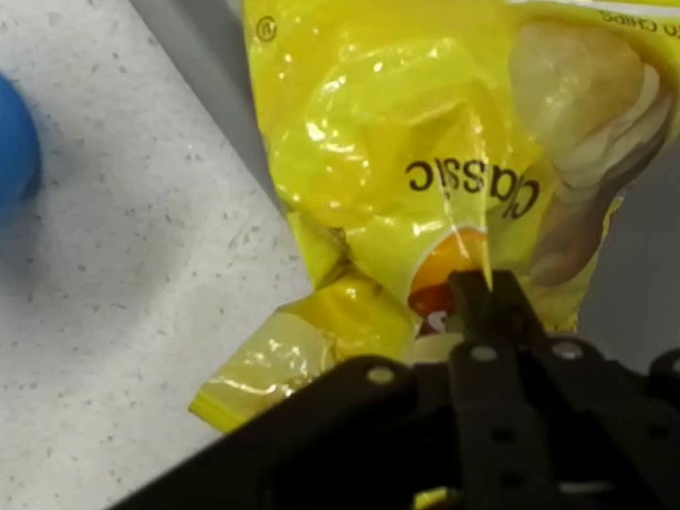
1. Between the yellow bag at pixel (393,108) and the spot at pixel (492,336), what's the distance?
around 53mm
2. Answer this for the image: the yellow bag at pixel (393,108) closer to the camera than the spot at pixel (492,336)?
no
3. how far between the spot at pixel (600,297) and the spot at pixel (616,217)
around 30mm
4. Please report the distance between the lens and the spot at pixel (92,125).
around 242mm
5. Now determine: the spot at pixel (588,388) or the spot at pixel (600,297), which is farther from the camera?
the spot at pixel (600,297)
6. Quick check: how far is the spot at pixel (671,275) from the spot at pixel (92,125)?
around 202mm
